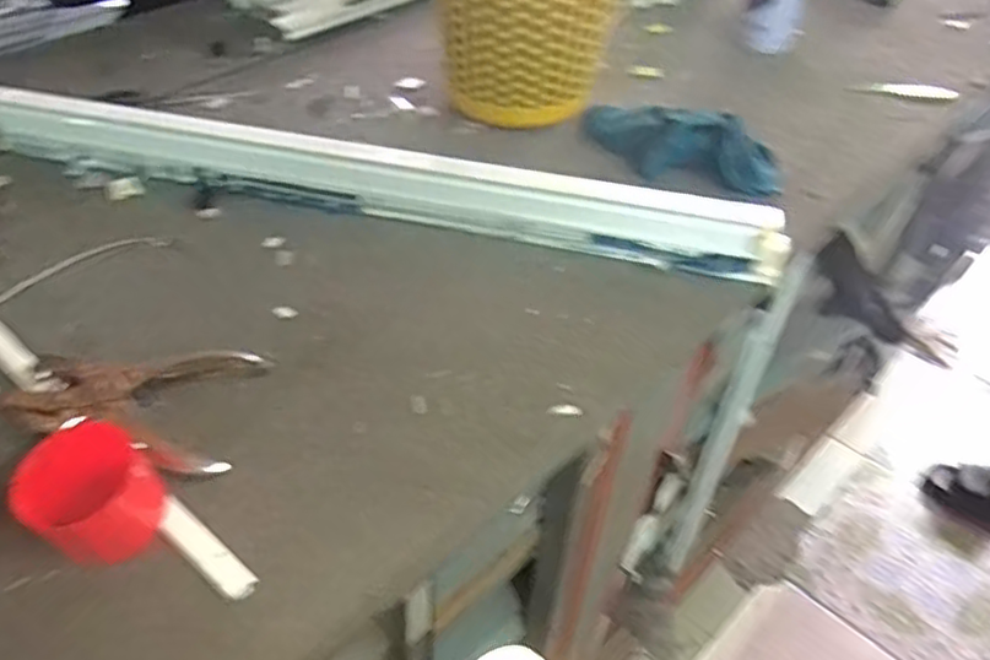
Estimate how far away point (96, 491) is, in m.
0.411
